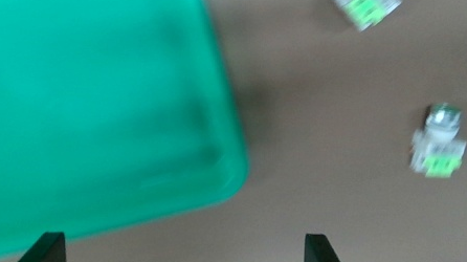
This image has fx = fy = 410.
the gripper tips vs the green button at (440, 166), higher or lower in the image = lower
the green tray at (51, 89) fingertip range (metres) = 0.274
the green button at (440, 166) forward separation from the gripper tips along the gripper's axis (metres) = 0.243
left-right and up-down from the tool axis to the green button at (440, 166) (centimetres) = 24.2 to the right and 3.7 down
